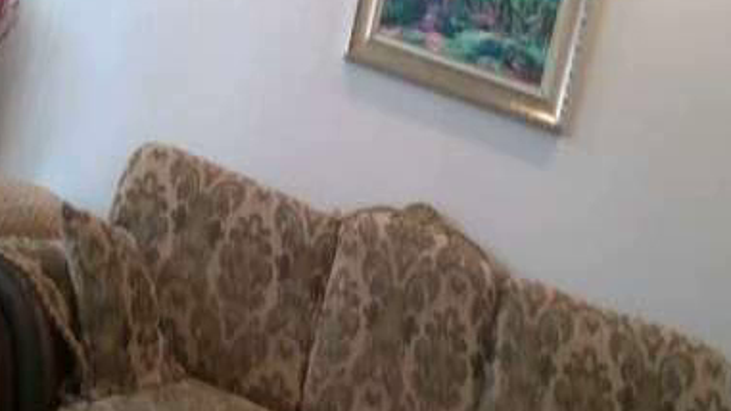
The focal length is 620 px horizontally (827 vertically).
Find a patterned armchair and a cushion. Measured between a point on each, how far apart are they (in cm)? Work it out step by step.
Patterned armchair: pixel (352, 362), depth ≈ 197.7 cm
Cushion: pixel (407, 319), depth ≈ 198.4 cm
Gap in the image plane ≈ 20.3 cm
Depth gap = 198.4 - 197.7 = 0.7 cm
Straight-line distance = √(gap in the image plane² + depth gap²) = √(20.3² + 0.7²) = 20.3 cm
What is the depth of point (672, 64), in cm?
218.9
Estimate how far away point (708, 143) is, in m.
2.179
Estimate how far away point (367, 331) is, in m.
1.988
